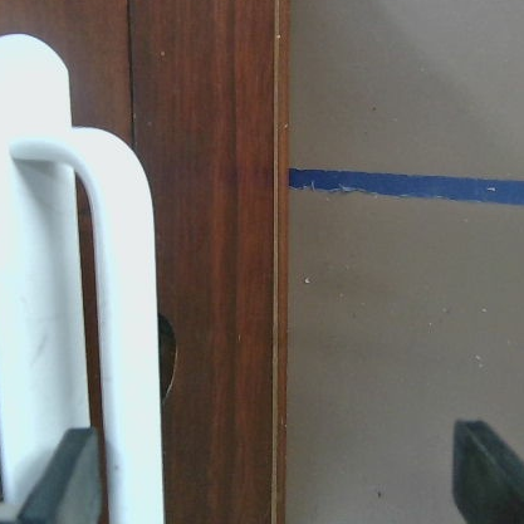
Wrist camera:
Tool tip up/down in camera frame to the handle @ 29,150: up
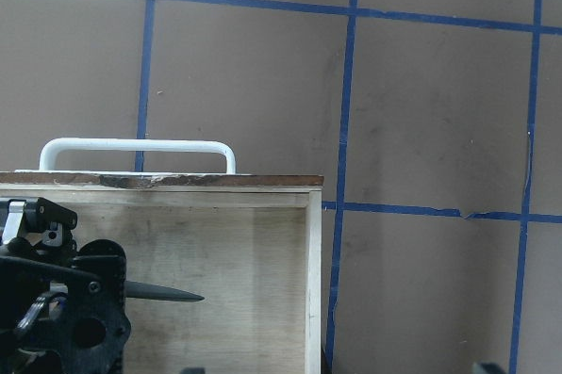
Tool tip up/down in camera frame to the handle: up
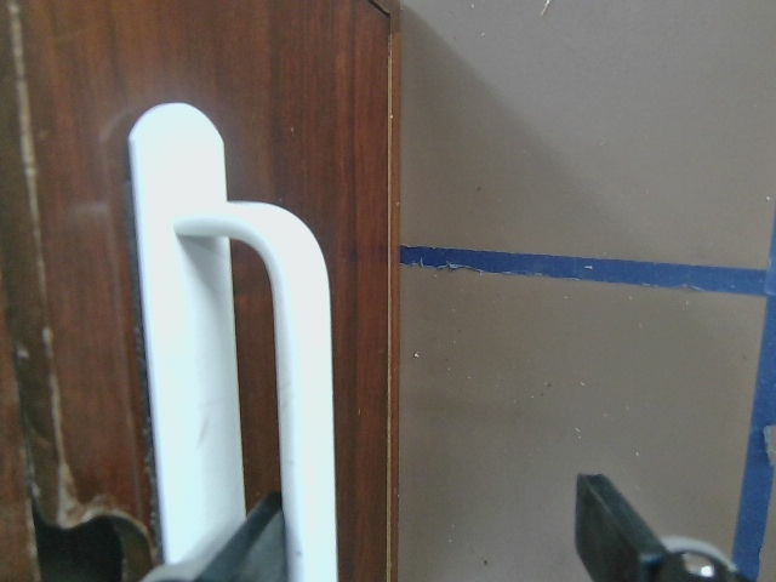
Tool tip up/down in camera frame to the handle: up
